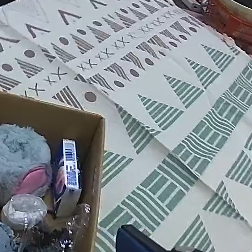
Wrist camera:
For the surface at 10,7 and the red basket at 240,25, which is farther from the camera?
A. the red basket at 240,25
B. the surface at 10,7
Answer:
A. the red basket at 240,25
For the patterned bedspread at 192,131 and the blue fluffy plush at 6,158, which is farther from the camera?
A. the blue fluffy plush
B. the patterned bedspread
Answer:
B. the patterned bedspread
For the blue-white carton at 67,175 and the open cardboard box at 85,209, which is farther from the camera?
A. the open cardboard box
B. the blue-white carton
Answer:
B. the blue-white carton
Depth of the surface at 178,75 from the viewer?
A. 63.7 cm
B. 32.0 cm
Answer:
A. 63.7 cm
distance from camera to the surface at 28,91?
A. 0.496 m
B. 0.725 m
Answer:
A. 0.496 m
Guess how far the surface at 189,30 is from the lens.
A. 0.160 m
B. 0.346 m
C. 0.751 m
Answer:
C. 0.751 m
